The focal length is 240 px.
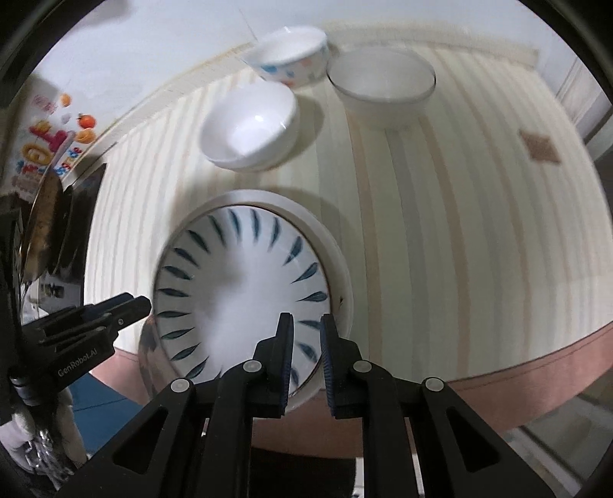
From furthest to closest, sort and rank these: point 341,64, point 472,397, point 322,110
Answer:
1. point 322,110
2. point 341,64
3. point 472,397

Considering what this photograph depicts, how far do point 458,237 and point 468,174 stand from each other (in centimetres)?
7.6

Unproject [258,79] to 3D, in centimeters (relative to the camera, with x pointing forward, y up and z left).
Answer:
(30.2, 29.9, 7.8)

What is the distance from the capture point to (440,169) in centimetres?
21.1

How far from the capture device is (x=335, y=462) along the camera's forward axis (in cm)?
19.1

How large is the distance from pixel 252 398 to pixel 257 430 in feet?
0.72

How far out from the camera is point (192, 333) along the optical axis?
231mm

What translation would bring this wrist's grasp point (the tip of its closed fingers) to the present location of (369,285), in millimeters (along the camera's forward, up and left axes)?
(86, 13, -59)

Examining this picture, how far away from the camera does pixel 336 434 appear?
19.8 cm

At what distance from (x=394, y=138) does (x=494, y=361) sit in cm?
26.6

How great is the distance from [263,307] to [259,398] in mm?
162

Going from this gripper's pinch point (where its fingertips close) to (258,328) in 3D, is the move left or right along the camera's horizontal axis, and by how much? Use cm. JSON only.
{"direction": "left", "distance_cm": 4.7}

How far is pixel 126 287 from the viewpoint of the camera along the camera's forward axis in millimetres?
305

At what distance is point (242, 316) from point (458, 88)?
0.41m

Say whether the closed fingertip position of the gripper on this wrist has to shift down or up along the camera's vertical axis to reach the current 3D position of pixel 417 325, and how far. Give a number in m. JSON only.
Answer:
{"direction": "down", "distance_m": 0.024}

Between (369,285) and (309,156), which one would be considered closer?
(369,285)

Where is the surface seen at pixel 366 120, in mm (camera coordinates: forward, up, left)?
(228, 158, -68)

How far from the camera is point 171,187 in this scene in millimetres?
305

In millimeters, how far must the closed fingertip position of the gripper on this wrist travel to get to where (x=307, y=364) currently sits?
58

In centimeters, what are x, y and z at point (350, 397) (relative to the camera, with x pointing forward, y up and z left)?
(6.5, -4.3, -1.4)

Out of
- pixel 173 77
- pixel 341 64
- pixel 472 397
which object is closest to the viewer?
pixel 472 397

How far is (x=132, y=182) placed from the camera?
34.4 cm

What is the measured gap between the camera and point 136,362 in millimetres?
278

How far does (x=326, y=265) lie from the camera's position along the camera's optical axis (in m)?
0.18

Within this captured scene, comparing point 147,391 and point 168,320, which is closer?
point 168,320

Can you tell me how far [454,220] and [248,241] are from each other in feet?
0.68

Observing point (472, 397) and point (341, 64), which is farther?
point (341, 64)
